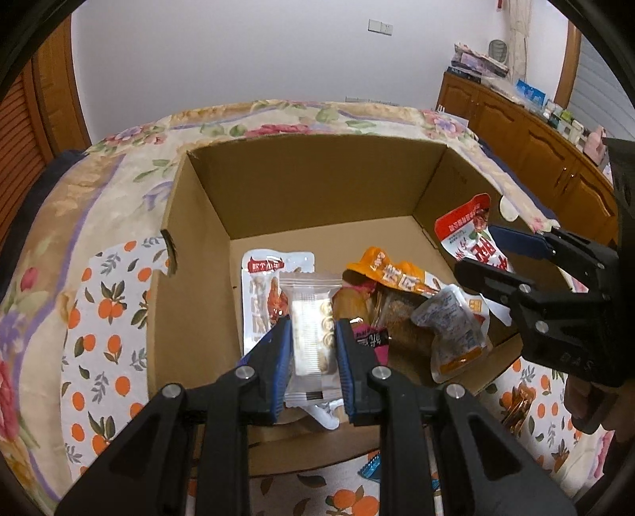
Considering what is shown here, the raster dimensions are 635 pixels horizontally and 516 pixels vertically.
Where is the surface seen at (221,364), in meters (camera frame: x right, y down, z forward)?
(-0.066, 0.071, 0.153)

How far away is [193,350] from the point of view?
0.12 metres

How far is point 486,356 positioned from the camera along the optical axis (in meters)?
0.19

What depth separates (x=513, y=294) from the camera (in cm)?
9.6

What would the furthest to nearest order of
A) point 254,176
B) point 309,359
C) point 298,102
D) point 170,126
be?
1. point 298,102
2. point 170,126
3. point 254,176
4. point 309,359

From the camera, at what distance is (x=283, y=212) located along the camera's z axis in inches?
11.08

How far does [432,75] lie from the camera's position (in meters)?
1.27

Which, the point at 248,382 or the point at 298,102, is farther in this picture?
the point at 298,102

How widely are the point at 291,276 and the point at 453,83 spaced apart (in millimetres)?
1995

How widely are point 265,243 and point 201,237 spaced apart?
10.9 cm

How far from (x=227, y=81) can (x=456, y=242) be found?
1587mm

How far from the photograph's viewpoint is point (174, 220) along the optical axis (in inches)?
5.51

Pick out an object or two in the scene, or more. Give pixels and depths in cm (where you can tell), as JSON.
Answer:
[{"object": "clear biscuit packet", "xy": [312, 337]}, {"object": "cardboard box", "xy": [318, 187], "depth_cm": 26.6}]

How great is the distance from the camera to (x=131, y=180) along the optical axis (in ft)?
1.29

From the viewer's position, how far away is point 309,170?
0.809 feet

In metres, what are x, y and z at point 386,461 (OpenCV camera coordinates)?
(0.019, 0.052, 0.046)

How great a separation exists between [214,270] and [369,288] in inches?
5.94

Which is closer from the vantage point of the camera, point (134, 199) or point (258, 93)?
point (134, 199)
